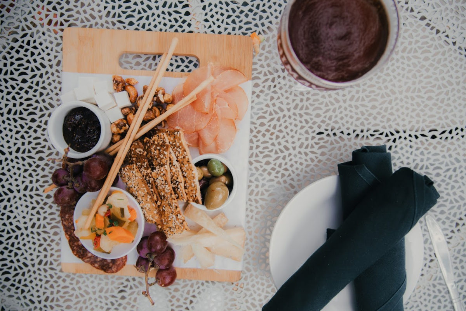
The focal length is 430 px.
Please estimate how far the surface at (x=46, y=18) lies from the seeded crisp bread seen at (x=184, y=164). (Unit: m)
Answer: About 0.270 m, straight-line.
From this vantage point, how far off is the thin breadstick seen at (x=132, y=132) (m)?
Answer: That's 0.508 m.
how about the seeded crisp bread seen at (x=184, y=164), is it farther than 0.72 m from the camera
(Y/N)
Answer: N
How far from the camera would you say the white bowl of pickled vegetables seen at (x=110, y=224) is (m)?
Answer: Depth: 0.501 m.
